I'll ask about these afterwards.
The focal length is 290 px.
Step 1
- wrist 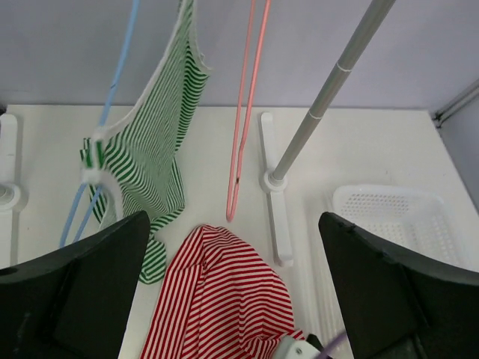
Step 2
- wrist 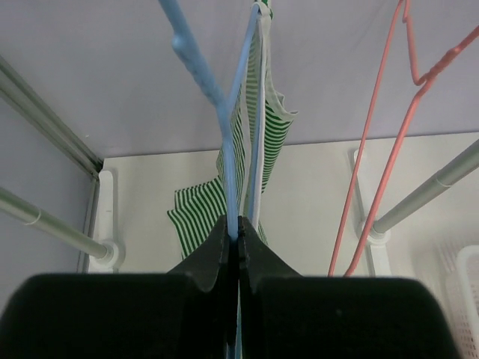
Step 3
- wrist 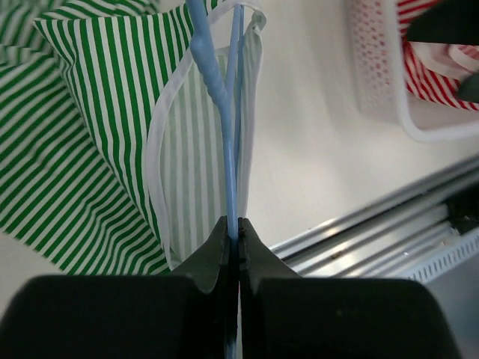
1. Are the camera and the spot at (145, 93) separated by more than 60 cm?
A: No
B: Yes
A: No
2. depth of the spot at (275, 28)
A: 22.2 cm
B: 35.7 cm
B: 35.7 cm
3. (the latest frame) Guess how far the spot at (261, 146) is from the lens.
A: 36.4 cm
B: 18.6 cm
A: 36.4 cm
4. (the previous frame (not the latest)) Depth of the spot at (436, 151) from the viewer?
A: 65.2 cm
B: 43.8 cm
A: 65.2 cm
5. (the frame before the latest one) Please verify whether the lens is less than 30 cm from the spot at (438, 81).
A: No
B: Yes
A: No
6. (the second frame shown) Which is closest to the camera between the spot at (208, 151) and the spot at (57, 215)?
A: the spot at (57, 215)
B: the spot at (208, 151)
A: the spot at (57, 215)
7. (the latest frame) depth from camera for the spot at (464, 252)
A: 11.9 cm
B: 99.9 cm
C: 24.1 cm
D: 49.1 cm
D: 49.1 cm
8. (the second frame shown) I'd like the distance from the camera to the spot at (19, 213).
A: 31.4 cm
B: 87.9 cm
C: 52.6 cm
A: 31.4 cm
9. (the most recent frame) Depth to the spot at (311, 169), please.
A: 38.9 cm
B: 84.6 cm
A: 38.9 cm
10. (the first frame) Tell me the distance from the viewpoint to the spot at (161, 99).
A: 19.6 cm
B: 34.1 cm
B: 34.1 cm
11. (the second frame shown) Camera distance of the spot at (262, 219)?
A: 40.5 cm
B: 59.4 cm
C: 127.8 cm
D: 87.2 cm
B: 59.4 cm
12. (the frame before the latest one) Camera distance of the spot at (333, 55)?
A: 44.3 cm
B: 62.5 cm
A: 44.3 cm
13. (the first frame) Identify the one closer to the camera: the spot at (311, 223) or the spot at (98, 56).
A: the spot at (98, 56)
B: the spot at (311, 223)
A: the spot at (98, 56)
